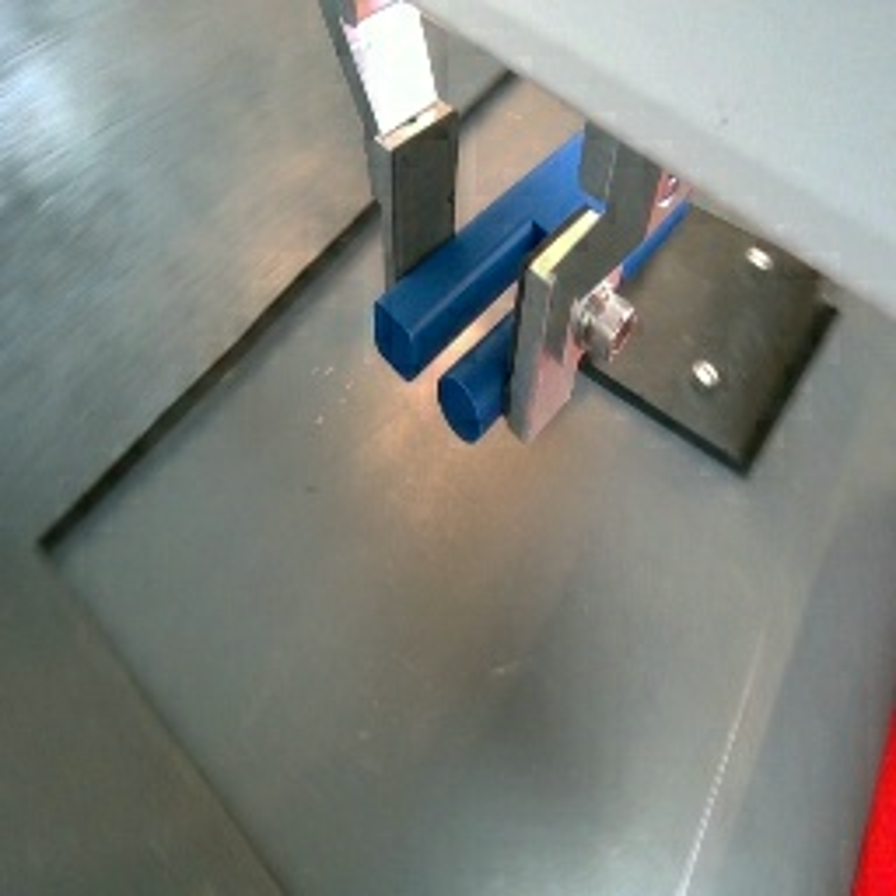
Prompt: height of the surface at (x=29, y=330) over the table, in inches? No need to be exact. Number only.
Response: 2

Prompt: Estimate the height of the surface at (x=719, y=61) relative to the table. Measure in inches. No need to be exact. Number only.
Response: 7

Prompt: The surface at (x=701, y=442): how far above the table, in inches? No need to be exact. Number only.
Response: 0

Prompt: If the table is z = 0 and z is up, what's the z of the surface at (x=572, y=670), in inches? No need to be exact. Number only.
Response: 0

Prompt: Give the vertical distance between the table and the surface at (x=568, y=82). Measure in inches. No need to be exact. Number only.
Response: 6

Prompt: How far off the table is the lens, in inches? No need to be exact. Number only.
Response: 8

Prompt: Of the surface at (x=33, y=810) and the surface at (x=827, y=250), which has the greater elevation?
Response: surface at (x=827, y=250)

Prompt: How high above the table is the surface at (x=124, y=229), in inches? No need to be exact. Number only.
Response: 2

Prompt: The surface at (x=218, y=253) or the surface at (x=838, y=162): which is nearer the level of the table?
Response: surface at (x=218, y=253)

